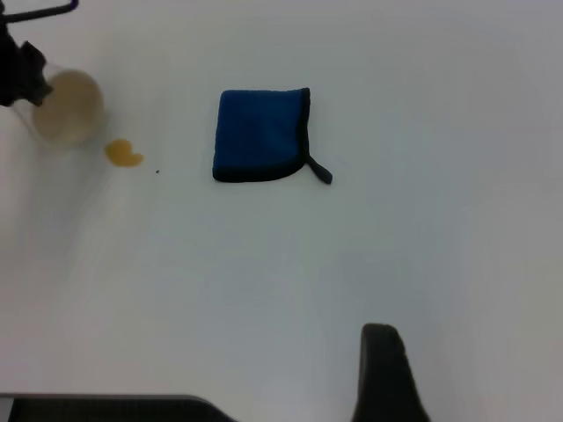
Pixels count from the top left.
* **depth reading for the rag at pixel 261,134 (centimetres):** 60.2
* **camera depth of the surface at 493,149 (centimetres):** 58.5
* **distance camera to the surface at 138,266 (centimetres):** 54.0
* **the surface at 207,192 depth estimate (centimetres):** 58.2
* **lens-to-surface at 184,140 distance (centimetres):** 62.3
